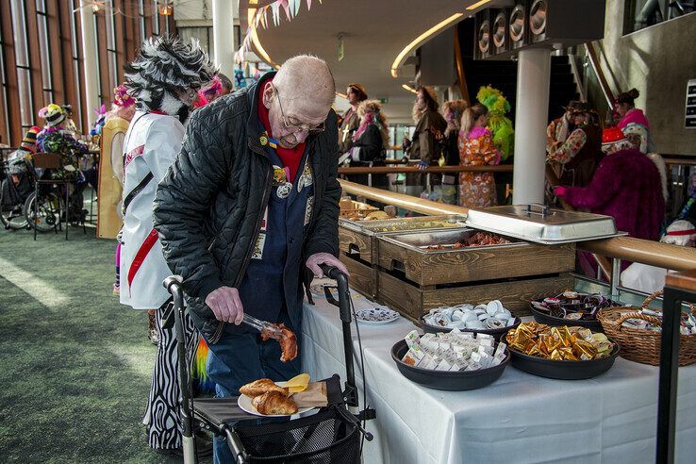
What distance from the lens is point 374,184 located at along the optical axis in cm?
632

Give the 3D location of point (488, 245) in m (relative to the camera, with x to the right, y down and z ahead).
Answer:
(0.45, 0.04, 1.93)

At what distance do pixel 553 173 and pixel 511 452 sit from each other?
563cm

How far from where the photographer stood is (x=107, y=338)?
4051 mm

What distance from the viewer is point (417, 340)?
1541 millimetres

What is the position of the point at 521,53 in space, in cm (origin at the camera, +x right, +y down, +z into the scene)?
(173, -179, 609)

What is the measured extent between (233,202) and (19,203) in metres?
8.72

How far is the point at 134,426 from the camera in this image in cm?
278

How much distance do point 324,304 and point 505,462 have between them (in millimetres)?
933

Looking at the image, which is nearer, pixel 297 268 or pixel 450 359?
pixel 450 359

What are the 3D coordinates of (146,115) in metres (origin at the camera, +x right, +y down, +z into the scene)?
(-0.79, -0.46, 2.39)

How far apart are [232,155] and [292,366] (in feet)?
2.53

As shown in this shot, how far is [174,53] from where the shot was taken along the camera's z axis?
2.45 m

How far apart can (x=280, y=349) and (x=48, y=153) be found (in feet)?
23.9

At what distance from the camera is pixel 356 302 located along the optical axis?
7.00 ft

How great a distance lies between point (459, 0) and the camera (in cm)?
593

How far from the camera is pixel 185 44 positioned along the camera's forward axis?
2537mm

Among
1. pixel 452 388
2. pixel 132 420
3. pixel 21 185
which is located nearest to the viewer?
pixel 452 388

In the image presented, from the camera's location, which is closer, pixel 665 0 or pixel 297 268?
pixel 297 268

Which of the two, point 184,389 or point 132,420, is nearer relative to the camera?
point 184,389

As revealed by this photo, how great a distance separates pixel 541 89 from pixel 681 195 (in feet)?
6.74

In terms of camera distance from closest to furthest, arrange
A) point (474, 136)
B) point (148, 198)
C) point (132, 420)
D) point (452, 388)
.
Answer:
point (452, 388) < point (148, 198) < point (132, 420) < point (474, 136)

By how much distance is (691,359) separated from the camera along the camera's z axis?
1485 mm
